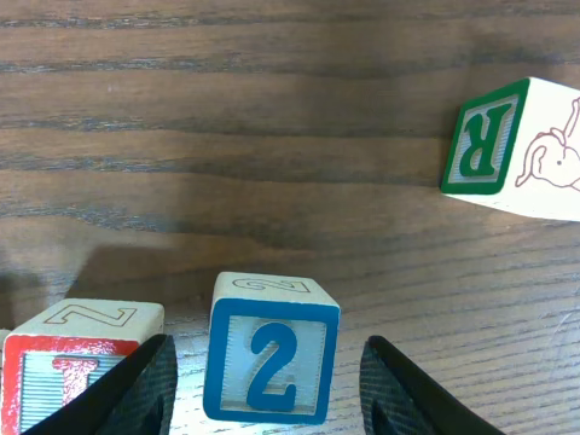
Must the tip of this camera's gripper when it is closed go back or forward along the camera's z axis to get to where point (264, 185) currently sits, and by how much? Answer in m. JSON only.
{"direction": "forward", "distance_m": 0.023}

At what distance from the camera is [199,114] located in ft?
0.374

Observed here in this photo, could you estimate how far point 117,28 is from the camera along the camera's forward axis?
10.9 centimetres

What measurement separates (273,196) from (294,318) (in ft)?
0.136

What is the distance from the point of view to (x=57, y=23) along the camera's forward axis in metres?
0.106

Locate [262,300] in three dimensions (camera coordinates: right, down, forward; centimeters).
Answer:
(-0.6, 1.9, 8.8)

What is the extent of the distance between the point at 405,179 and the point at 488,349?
0.063 metres

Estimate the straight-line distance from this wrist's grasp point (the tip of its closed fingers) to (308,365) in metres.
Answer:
0.012

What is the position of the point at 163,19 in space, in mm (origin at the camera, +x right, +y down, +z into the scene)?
(-37, -57, 111)

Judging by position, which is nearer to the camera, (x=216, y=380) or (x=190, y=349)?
(x=216, y=380)

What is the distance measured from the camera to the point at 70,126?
0.356 ft

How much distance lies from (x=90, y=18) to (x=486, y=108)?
0.114 metres

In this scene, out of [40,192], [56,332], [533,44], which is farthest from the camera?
[533,44]

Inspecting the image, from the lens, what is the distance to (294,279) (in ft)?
0.381

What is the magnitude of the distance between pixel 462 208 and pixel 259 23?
0.085 metres

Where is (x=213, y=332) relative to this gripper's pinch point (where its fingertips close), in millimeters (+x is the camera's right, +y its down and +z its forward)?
(-10, -8, -8)

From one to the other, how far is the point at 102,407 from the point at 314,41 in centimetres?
10.8

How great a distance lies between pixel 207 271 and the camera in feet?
0.383

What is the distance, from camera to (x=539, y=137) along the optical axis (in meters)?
0.097

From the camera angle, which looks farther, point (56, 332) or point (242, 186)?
point (242, 186)

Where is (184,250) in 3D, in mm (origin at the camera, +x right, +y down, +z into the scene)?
(-32, 10, 115)

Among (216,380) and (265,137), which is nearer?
(216,380)

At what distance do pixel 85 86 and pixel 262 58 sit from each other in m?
0.052

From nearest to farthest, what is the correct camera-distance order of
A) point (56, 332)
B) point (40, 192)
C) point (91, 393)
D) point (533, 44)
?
1. point (91, 393)
2. point (56, 332)
3. point (40, 192)
4. point (533, 44)

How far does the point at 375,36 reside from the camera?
121mm

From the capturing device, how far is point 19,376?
0.081m

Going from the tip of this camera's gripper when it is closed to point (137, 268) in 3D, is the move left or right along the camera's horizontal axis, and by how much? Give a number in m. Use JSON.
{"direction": "left", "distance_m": 0.038}
